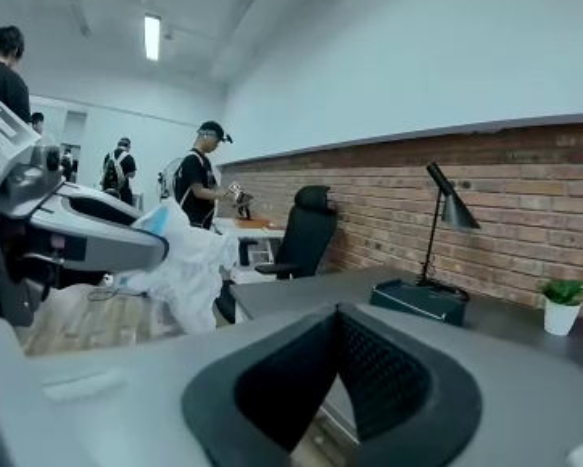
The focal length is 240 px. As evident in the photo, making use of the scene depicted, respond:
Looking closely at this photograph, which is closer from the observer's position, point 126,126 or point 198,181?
point 198,181

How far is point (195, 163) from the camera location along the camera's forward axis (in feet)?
6.032

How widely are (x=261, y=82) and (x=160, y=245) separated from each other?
3.153 m

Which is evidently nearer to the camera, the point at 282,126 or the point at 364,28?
the point at 364,28

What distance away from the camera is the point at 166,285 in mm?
203

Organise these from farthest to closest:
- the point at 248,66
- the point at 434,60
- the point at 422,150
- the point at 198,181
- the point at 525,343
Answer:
the point at 248,66 > the point at 198,181 > the point at 422,150 > the point at 434,60 > the point at 525,343

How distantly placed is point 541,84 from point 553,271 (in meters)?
0.667

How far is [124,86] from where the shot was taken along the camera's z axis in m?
3.650

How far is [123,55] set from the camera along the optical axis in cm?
340.8

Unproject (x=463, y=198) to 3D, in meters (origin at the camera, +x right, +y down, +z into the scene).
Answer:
(0.735, -0.126, 0.883)

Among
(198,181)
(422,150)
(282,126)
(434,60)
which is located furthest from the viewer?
(282,126)

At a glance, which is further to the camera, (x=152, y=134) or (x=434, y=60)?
(x=152, y=134)

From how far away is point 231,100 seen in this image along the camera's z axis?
13.408ft

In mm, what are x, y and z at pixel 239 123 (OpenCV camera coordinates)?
(-825, -1606, 3402)

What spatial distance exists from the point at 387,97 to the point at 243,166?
2719 millimetres

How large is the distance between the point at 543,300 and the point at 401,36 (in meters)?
1.404

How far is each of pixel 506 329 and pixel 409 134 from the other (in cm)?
89.6

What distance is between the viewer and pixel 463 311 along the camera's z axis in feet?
1.929

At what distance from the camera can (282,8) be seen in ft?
6.979

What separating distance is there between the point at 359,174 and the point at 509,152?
873mm

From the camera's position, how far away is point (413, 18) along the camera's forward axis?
84.7 cm

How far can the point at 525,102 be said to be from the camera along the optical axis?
1.663 feet

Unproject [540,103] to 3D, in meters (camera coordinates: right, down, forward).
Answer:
(0.805, -0.391, 0.465)
